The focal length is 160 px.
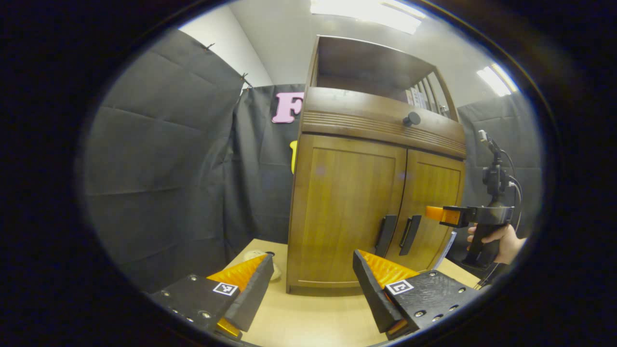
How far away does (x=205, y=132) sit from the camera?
2.687ft

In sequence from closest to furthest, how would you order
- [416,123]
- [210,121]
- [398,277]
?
1. [398,277]
2. [416,123]
3. [210,121]

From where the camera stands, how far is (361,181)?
27.1 centimetres

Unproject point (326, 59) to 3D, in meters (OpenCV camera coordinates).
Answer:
(0.087, -0.636, 0.537)

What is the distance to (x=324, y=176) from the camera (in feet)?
0.881

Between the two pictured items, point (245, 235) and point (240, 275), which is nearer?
point (240, 275)

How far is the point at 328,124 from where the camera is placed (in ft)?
0.874

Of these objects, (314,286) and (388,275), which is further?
(314,286)

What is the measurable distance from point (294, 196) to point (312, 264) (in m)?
0.176

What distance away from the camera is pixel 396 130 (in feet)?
0.874

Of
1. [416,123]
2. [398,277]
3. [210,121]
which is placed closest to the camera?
[398,277]

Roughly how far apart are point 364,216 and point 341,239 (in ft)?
0.227

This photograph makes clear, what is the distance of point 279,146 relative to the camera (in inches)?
36.70

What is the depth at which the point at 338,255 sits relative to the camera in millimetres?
279

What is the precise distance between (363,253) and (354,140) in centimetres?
21.5

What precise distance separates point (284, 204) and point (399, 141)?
774mm

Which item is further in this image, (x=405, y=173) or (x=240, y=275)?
(x=405, y=173)

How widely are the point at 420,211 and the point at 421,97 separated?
0.596 metres

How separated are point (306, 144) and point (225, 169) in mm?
849

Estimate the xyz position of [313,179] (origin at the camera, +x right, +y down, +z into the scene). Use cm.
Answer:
(0.8, 0.6, 26.8)

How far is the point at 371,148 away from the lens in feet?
0.879

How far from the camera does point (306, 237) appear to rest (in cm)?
27.6

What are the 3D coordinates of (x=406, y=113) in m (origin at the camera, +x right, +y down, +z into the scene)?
(0.220, -0.157, 0.269)
